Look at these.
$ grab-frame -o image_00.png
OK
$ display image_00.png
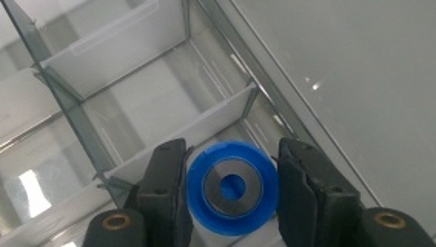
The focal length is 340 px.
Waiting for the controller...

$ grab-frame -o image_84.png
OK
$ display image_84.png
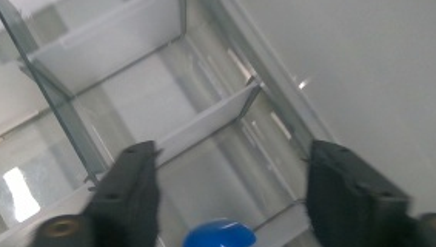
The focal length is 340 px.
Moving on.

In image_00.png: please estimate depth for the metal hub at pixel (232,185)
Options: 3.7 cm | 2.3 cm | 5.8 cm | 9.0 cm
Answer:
9.0 cm
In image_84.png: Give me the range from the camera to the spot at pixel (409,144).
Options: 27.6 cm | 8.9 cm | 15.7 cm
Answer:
15.7 cm
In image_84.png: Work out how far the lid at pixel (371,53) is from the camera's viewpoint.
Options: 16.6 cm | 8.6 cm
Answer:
16.6 cm
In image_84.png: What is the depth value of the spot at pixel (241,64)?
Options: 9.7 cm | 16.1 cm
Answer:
16.1 cm
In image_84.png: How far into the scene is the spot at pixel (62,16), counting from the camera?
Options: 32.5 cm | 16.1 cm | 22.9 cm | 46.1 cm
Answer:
16.1 cm
